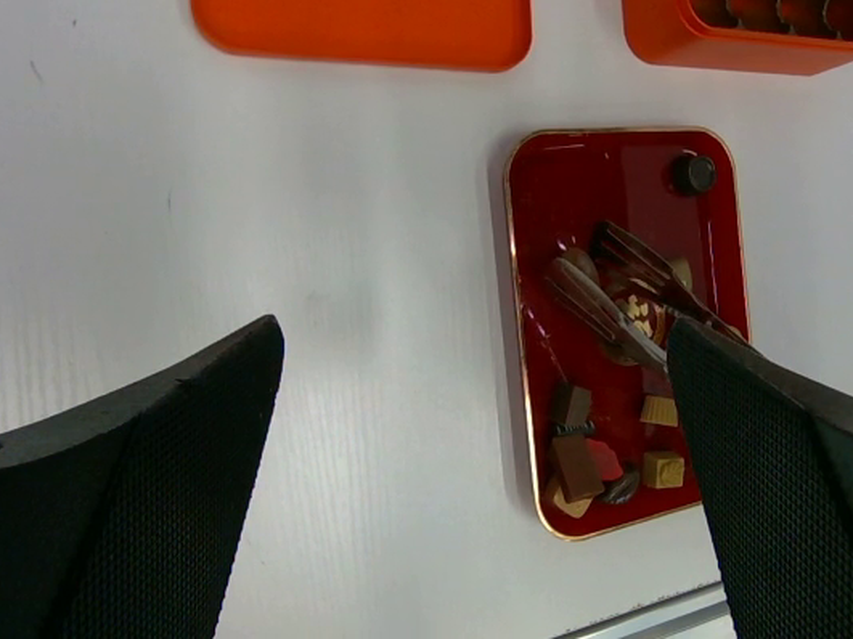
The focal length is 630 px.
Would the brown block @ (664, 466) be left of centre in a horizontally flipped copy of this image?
yes
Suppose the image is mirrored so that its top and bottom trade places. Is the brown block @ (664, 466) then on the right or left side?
right
